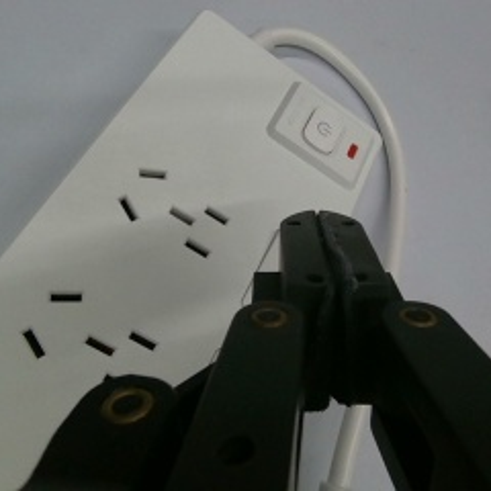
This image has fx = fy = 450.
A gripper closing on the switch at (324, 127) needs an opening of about 1.3 cm.
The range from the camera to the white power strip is 15.1 cm.
